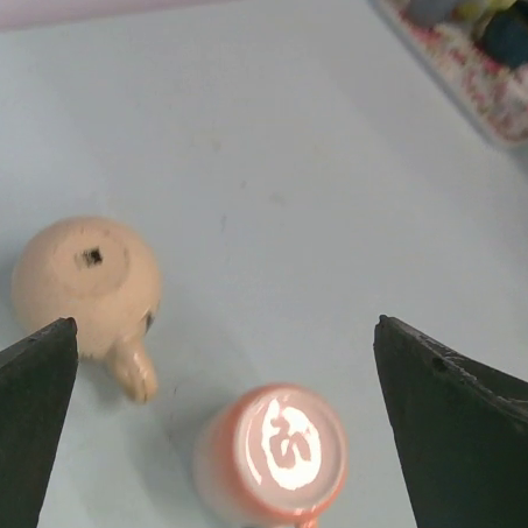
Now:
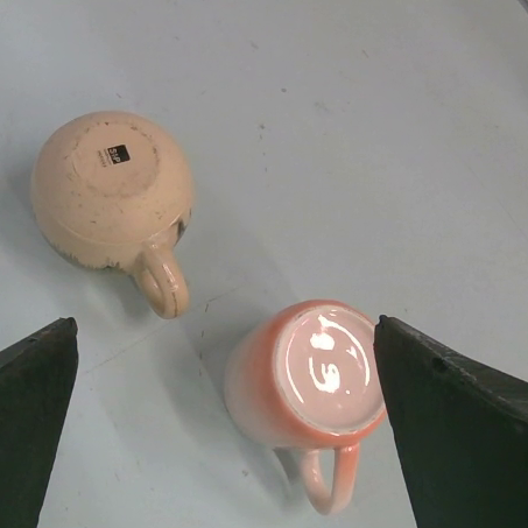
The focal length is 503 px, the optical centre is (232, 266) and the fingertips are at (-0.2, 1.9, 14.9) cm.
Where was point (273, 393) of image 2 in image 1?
[237, 474]
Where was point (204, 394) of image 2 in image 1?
[173, 476]
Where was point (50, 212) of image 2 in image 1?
[30, 311]
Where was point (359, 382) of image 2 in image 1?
[313, 461]
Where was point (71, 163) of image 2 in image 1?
[50, 267]
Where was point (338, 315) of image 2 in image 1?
[294, 397]
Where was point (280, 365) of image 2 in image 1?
[241, 447]
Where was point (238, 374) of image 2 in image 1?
[204, 456]
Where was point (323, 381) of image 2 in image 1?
[281, 461]
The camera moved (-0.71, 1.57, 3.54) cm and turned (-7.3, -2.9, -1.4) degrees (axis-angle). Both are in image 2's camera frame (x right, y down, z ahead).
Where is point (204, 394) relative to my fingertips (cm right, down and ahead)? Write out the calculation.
Match in image 1: (173, 476)
Lens distortion: small
Without the rotation = (173, 476) rotated by (7.3, 2.9, 1.4) degrees = (197, 402)
Shift in y = 402 - 394 = 8 px, too small to triangulate
Estimated depth ≈ 34.2 cm
Right of the camera = (x - centre x) · depth / focal length = (204 - 232) · 34.2 / 503 = -1.9 cm
Down from the camera = (y - centre y) · depth / focal length = (394 - 266) · 34.2 / 503 = 8.7 cm
From the fingertips = (right, down, depth) - fingertips = (-1.9, 8.7, 34.2) - (-0.2, 1.9, 14.9) = (-1.7, 6.8, 19.3) cm
Between the fingers? no
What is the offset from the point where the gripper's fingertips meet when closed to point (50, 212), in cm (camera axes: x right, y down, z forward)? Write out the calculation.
Match in image 1: (30, 311)
Lens distortion: small
Without the rotation = (30, 311) rotated by (7.3, 2.9, 1.4) degrees = (59, 242)
Shift in y = 242 - 212 = 30 px
Pixels from centre = 242 - 266 = -24 px
Depth = (focal length · move down - pixels from centre · move ahead) / shift = (503 · 1.57 - (-24) · 3.54) / 30 = (789.71 - (-84.96)) / 30 = 874.67 / 30 = 29.2 cm
Right of the camera = (x - centre x) · depth / focal length = (50 - 232) · 29.2 / 503 = -10.6 cm
Down from the camera = (y - centre y) · depth / focal length = (212 - 266) · 29.2 / 503 = -3.1 cm
From the fingertips = (right, down, depth) - fingertips = (-10.6, -3.1, 29.2) - (-0.2, 1.9, 14.9) = (-10.4, -5.0, 14.3) cm
Between the fingers? no
